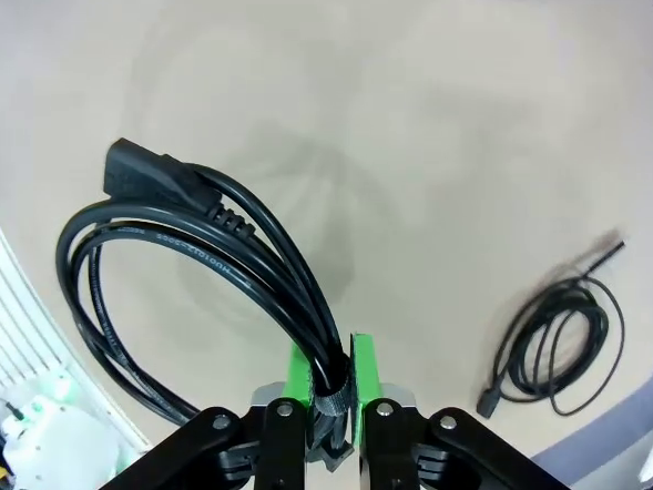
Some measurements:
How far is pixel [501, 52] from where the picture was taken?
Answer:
Approx. 237 millimeters.
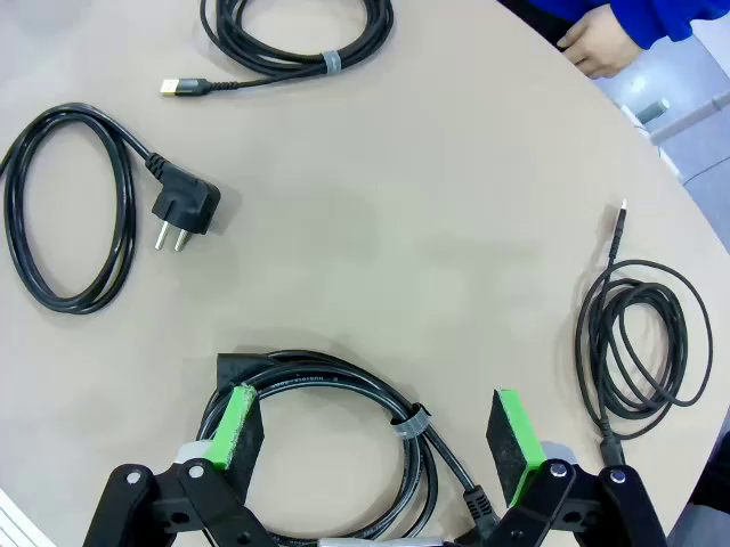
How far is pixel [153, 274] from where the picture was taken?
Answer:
Approx. 237 millimeters.
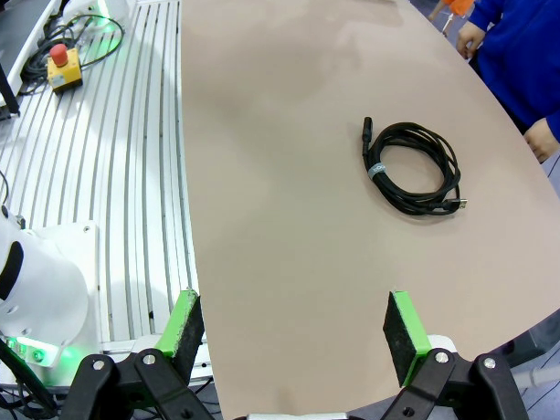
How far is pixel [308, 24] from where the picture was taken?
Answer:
Approx. 561 millimeters.
